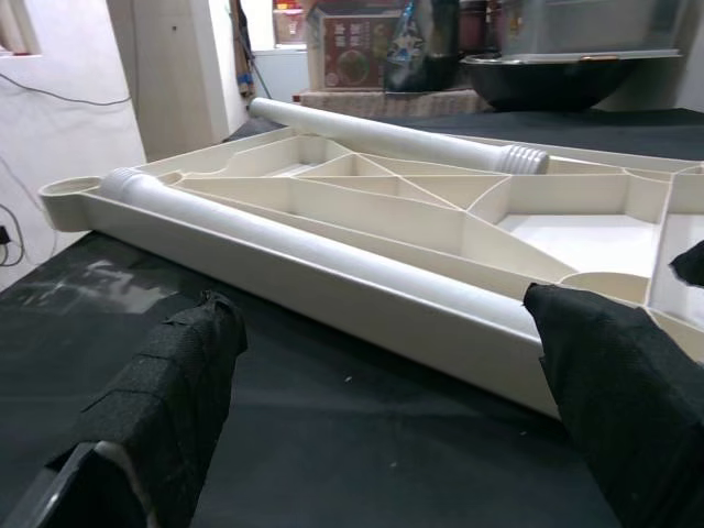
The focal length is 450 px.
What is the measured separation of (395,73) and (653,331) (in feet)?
3.592

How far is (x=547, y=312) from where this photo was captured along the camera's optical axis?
9.7 centimetres

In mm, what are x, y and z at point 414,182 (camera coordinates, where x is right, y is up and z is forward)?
(40, 63, 341)

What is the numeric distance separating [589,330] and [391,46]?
1.107 metres

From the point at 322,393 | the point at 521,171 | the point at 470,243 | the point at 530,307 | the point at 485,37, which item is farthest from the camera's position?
the point at 485,37

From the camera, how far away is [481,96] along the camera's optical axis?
917 millimetres

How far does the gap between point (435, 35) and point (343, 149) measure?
75.3cm

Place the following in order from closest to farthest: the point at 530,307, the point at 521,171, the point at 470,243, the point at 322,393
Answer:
the point at 530,307
the point at 322,393
the point at 470,243
the point at 521,171

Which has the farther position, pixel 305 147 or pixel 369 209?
pixel 305 147

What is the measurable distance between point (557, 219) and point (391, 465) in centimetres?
25.2

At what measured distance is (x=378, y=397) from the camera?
0.623 ft

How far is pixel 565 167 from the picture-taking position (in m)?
0.363

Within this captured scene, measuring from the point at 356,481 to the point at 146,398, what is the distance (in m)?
0.113

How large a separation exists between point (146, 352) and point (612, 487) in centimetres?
8.1

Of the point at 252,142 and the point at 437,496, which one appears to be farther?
the point at 252,142

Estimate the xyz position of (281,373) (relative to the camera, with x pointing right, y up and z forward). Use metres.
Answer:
(-0.036, -0.050, 0.204)

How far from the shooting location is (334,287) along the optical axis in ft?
0.660

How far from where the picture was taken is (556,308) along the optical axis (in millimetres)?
93

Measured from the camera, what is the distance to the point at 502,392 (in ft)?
0.575

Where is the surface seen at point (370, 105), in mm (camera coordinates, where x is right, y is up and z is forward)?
(21, 387, 1087)

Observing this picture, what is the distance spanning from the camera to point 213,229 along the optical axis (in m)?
0.250

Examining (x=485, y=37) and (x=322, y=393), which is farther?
(x=485, y=37)

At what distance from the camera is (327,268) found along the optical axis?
20.1cm
